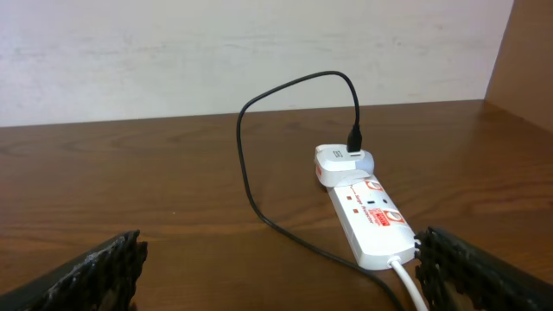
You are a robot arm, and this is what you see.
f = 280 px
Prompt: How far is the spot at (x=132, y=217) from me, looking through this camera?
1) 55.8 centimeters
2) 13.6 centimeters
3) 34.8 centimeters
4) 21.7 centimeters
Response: 3

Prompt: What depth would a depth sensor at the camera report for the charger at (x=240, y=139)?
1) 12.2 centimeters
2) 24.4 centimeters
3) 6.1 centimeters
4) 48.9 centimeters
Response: 4

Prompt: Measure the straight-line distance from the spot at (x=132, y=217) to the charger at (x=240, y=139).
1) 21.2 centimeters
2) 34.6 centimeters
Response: 1

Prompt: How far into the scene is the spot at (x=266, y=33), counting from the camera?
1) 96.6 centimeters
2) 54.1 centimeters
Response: 2

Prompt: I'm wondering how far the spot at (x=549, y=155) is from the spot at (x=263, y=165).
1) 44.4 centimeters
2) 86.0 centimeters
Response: 1

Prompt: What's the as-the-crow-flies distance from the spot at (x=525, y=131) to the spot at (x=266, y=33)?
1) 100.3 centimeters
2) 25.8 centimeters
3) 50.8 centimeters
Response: 3

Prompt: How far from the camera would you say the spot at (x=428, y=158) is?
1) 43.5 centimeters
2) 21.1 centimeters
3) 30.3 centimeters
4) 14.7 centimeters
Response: 1

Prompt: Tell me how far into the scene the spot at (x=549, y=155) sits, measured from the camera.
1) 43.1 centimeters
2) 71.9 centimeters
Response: 1

